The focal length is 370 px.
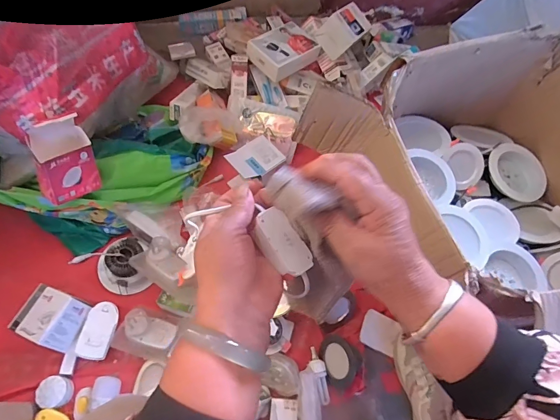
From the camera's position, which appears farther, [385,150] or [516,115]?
[516,115]

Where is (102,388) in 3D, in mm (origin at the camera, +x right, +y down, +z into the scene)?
(-328, 329, 677)

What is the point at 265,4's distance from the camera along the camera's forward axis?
4.130 ft

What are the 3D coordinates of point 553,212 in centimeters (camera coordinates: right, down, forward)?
(54.8, 0.6, 73.3)

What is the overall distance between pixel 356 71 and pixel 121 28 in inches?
24.39

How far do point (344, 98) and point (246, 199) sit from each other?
394 millimetres

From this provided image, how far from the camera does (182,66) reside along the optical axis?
44.45 inches

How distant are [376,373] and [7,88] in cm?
90.8

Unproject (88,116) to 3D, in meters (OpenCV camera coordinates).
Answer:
(-0.419, -0.205, 0.803)

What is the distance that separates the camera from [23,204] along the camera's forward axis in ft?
2.556

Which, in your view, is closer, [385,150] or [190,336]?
[190,336]

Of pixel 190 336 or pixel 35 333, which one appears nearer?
pixel 190 336

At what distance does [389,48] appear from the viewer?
1116mm

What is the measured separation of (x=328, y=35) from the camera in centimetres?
101.9

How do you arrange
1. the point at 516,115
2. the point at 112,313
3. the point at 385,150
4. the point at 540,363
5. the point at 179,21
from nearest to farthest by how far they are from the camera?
1. the point at 540,363
2. the point at 385,150
3. the point at 112,313
4. the point at 516,115
5. the point at 179,21

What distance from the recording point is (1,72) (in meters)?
0.681

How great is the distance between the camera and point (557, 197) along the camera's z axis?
77.6 cm

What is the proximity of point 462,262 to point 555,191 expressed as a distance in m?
0.444

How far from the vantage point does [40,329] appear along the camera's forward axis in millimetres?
682

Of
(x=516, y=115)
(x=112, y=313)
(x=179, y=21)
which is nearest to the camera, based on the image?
(x=112, y=313)

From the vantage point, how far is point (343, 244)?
27.0cm

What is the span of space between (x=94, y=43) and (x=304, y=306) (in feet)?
2.428

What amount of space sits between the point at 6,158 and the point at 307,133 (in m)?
0.696
